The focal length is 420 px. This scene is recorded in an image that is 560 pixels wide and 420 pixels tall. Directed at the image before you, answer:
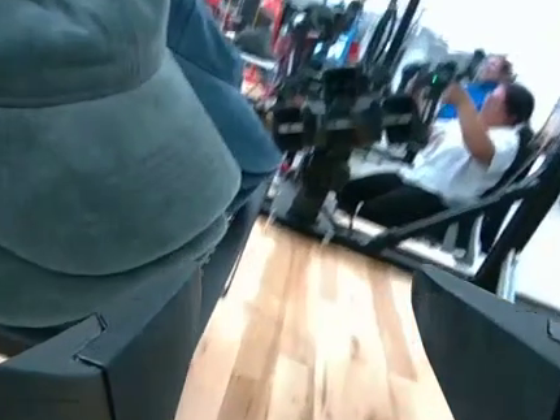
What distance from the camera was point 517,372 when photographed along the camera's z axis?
68 mm

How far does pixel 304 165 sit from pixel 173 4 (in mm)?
495

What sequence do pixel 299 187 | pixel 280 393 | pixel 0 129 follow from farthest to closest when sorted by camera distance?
pixel 299 187
pixel 280 393
pixel 0 129

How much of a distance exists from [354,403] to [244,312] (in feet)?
0.50

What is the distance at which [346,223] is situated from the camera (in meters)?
0.81

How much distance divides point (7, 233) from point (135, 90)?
86mm

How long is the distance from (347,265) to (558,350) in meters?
0.64

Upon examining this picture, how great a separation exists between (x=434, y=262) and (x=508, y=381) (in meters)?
0.81

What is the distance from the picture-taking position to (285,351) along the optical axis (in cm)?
45.5

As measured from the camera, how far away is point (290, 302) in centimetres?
54.2

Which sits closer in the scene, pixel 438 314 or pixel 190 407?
pixel 438 314

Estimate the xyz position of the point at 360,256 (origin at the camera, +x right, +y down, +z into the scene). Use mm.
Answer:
(141, 83, 744)

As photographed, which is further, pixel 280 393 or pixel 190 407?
pixel 280 393

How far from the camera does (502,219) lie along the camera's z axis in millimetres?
771

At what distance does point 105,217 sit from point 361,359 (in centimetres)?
39.0

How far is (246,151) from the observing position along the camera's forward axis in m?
0.32

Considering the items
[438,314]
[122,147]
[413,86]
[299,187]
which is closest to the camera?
[438,314]

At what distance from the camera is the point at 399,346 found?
21.39 inches

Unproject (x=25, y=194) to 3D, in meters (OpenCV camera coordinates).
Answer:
(-0.107, -0.007, 0.174)

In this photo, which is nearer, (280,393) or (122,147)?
(122,147)

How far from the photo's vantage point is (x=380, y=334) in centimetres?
55.1

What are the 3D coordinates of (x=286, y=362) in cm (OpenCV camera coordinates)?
(0.7, 16.0, 44.1)

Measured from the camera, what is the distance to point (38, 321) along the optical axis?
0.18m
